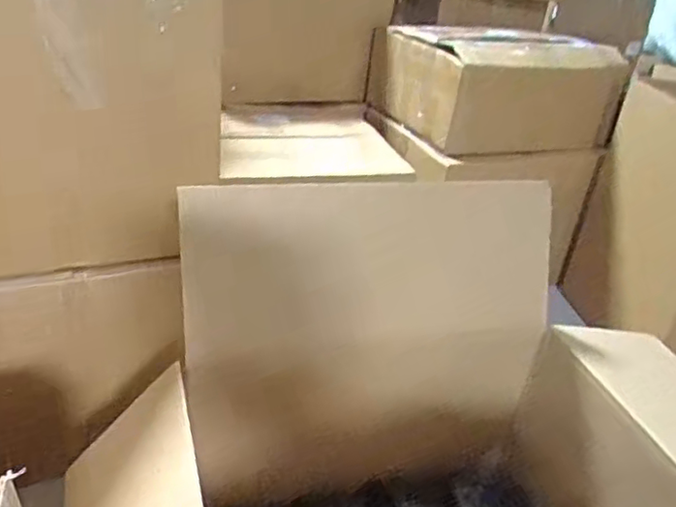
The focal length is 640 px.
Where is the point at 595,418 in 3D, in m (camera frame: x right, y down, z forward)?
(0.325, 0.209, 0.807)

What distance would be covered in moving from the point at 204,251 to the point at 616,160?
3.555 feet

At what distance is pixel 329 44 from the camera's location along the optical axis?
169.9 cm

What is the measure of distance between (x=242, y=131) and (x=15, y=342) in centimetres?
95.5

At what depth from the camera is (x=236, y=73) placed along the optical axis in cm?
171.9

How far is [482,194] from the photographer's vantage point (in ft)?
3.120

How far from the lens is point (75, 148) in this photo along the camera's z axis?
2.797 ft

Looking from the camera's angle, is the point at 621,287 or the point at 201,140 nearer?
the point at 201,140

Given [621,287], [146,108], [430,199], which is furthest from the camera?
[621,287]

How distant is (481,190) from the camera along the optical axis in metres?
0.950

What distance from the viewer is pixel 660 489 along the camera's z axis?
0.731m

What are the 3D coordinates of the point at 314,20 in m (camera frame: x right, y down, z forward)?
(-0.062, -0.610, 1.673)

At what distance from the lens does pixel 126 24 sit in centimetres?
81.1

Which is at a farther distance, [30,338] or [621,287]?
[621,287]

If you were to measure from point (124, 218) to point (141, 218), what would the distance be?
2.5cm

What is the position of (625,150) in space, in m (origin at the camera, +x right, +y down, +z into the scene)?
(0.724, -0.260, 1.609)

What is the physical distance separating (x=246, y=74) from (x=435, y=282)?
3.092 ft

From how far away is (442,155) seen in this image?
1.520 m

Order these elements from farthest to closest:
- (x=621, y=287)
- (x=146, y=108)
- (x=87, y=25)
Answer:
(x=621, y=287) > (x=146, y=108) > (x=87, y=25)

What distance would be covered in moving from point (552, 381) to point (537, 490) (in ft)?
0.505

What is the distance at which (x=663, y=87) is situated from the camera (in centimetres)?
198.6

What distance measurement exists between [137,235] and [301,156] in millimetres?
793
